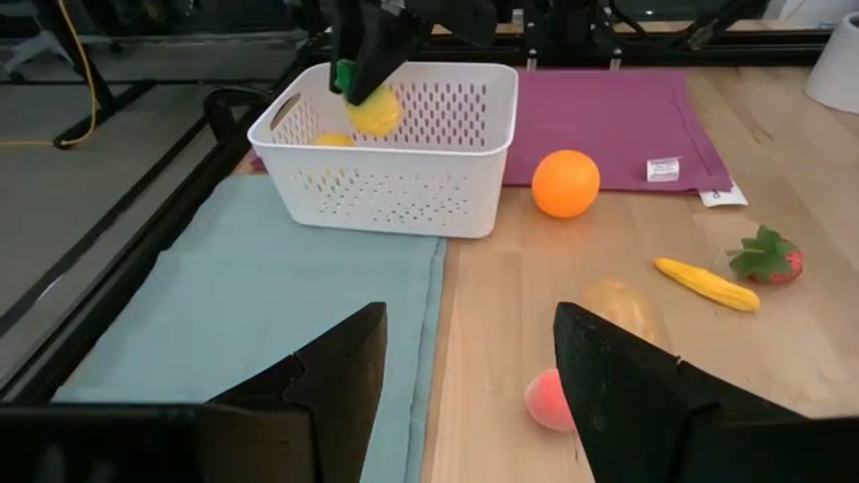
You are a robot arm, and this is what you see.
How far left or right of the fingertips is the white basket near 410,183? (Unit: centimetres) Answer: left 2.7
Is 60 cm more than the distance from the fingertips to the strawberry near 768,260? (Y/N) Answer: Y
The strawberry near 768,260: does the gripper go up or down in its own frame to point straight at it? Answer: down
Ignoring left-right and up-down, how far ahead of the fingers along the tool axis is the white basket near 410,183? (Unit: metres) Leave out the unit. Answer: 0.207
